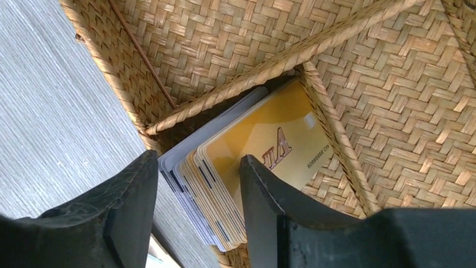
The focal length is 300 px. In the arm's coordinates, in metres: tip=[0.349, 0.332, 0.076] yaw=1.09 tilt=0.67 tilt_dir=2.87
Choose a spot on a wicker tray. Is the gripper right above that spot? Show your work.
Wicker tray: pixel (425, 119)
Where the gripper would land: (198, 157)
Gap right in the image ≈ 0.131 m
Gap up in the image ≈ 0.013 m
Image right, in the arm's axes = (cos(yaw), sin(yaw)) = (cos(1.09), sin(1.09)) = (0.462, 0.887)
Image up, in the arm's axes = (-sin(yaw), cos(yaw)) = (-0.887, 0.462)
Move = gap right * image right + gap up * image up = 0.131 * (0.462, 0.887) + 0.013 * (-0.887, 0.462) = (0.049, 0.122) m
New position = tip + move = (0.349, 0.332) + (0.049, 0.122) = (0.398, 0.454) m
Distance to move = sqrt(0.049^2 + 0.122^2) = 0.131 m
Lined up (within 0.02 m)? 0.131 >= 0.02, so no
